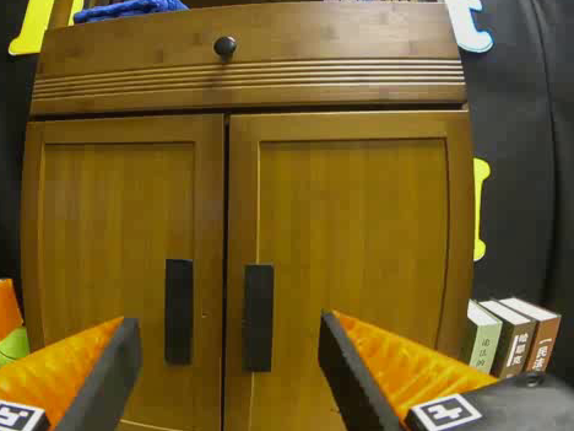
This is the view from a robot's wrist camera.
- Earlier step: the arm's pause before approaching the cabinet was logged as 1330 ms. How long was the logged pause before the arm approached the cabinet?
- 1330 ms
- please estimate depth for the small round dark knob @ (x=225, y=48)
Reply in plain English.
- Approximately 41.8 centimetres.
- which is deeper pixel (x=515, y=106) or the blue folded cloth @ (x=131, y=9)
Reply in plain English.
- The more distant is pixel (x=515, y=106).
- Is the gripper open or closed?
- It is open.
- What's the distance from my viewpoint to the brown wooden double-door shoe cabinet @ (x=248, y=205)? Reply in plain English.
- Approximately 44.6 centimetres.
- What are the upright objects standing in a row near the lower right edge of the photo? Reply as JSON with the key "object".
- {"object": "books"}
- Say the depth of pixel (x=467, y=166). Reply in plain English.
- Estimated at 42.6 centimetres.
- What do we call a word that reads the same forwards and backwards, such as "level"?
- It is called a palindrome.
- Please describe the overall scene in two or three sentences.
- A brown wooden cabinet with two doors and a drawer above them stands against a dark backdrop. Yellow shapes decorate the backdrop, and some blue material sits on top of the cabinet. Two orange and dark grey gripper fingers reach in from the bottom of the view.
